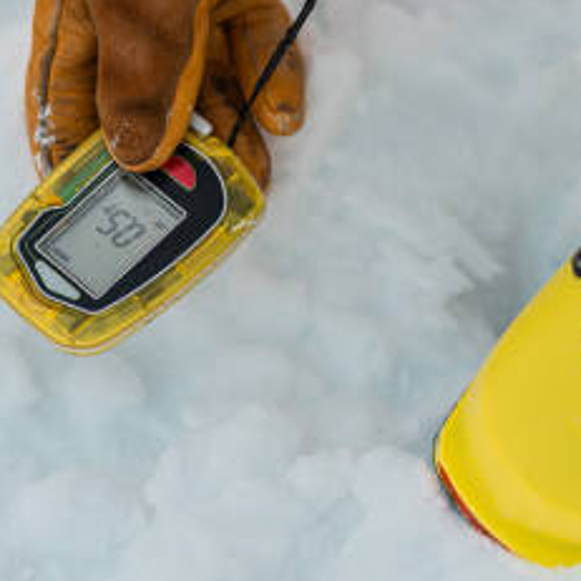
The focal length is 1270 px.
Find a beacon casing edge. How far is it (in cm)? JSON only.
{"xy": [142, 280], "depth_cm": 51.3}
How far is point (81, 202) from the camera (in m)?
0.517
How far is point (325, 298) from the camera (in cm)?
55.9
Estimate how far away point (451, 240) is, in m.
0.563
